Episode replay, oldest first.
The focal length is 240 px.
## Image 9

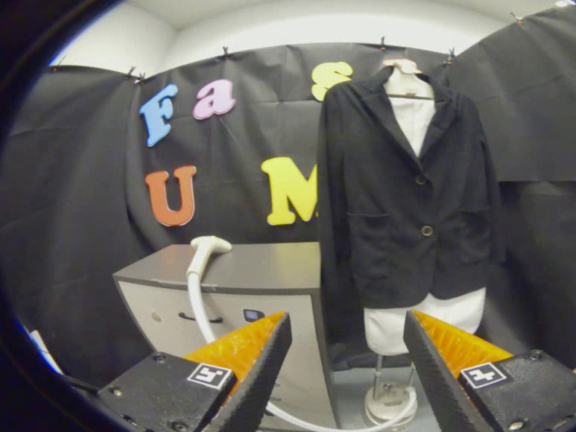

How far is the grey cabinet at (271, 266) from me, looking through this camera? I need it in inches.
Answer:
21.1
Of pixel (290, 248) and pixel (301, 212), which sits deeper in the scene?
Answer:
pixel (301, 212)
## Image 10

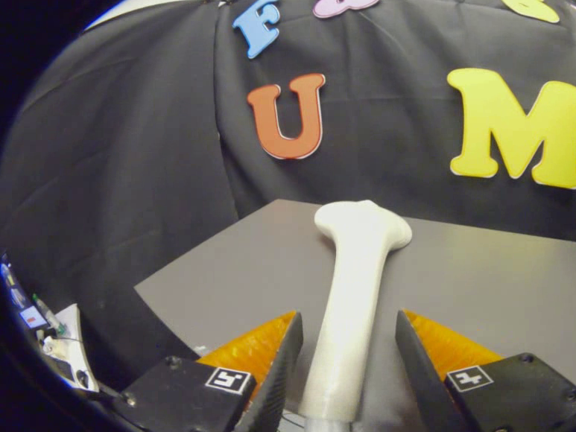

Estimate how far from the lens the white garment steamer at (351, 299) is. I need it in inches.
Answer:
6.0
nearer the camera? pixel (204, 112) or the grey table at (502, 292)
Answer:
grey table at (502, 292)
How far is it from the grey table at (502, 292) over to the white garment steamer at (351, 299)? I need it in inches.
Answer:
6.1
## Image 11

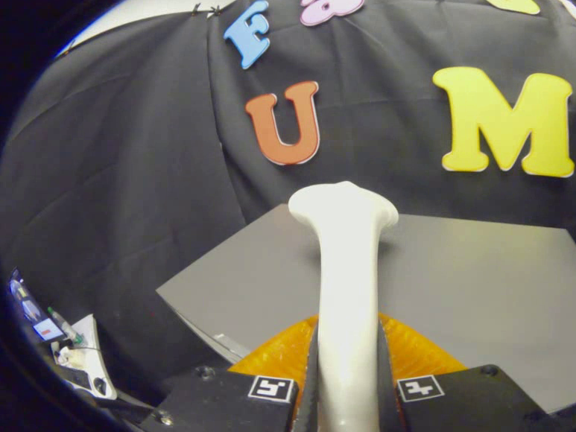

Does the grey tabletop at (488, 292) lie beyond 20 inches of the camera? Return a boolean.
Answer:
False
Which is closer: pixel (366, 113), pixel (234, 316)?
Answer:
pixel (234, 316)
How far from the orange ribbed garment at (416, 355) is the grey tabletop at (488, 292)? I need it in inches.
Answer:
6.3
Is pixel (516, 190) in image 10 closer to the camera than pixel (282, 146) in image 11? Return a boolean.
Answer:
True
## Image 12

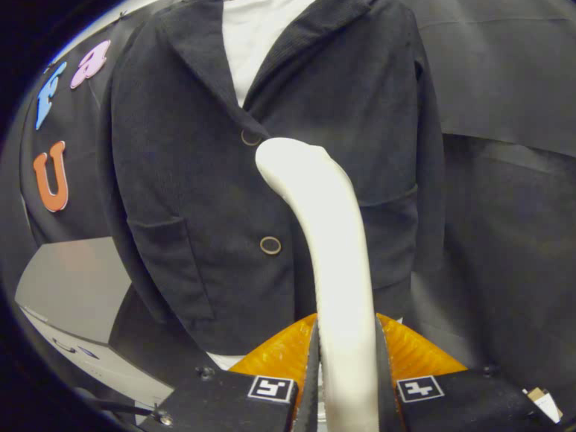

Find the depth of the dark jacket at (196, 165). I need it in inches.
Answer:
8.5
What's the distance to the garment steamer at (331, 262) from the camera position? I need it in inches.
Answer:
4.7
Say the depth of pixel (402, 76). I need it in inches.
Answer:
8.2
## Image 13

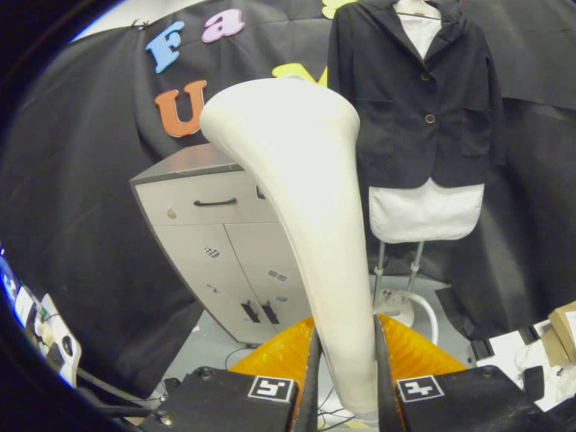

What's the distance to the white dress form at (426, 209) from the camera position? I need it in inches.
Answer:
20.9
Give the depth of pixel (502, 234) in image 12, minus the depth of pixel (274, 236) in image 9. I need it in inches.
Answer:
-25.7
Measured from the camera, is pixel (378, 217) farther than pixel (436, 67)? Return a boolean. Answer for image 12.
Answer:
False
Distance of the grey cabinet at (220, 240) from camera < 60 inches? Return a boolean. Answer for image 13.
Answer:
True
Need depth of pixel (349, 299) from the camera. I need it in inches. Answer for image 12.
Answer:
4.3
